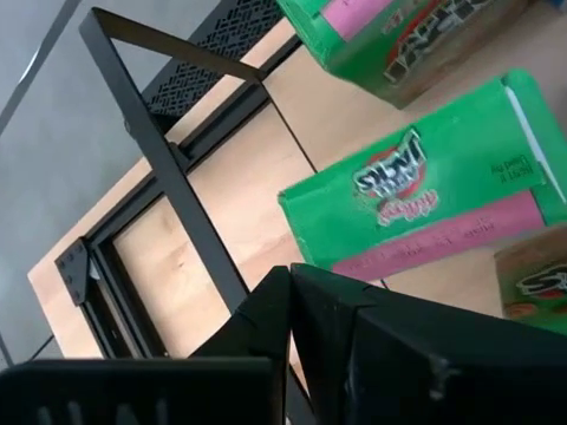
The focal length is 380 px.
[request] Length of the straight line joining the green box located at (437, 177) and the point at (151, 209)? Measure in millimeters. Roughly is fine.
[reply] 321
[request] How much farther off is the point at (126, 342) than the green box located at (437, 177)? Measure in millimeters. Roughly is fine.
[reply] 287
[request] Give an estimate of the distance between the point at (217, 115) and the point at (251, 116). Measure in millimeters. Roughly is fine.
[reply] 27
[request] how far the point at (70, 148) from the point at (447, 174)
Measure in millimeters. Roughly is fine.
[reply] 1792
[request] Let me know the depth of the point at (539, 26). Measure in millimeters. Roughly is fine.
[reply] 197
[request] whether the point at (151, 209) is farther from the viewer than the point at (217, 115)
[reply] Yes.
